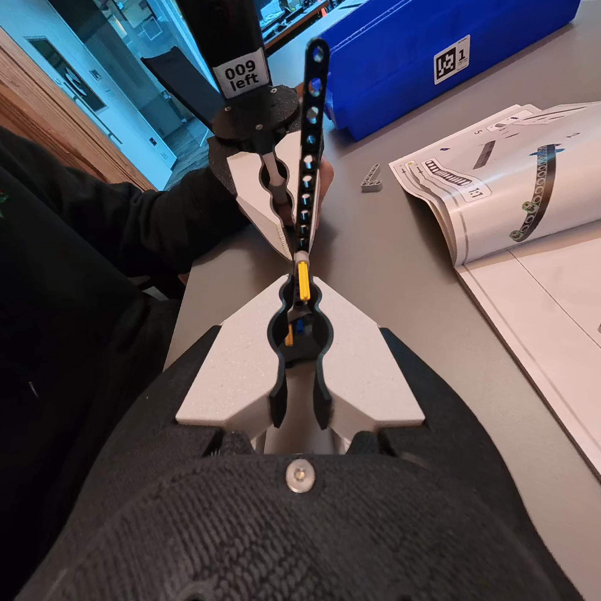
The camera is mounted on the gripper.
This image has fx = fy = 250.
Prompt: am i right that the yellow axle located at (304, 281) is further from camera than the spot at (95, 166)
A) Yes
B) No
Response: B

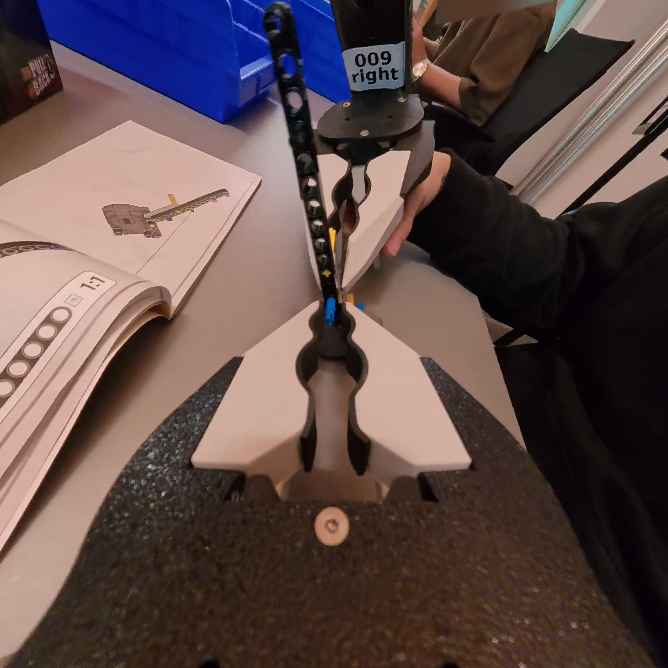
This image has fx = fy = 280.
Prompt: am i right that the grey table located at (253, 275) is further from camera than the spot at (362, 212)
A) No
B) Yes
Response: B

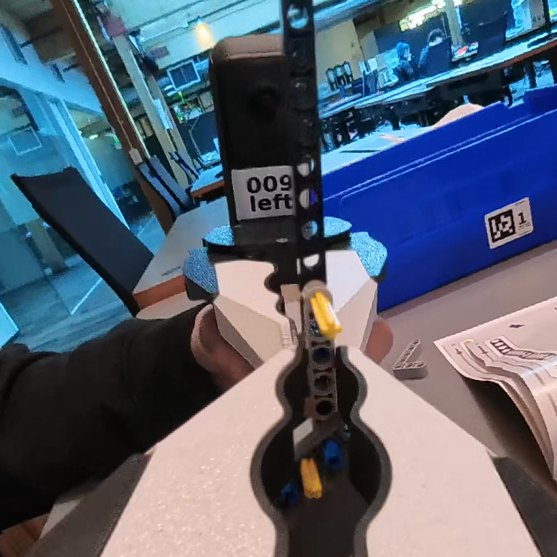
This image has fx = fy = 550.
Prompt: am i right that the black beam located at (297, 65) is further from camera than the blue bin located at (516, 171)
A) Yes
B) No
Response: B

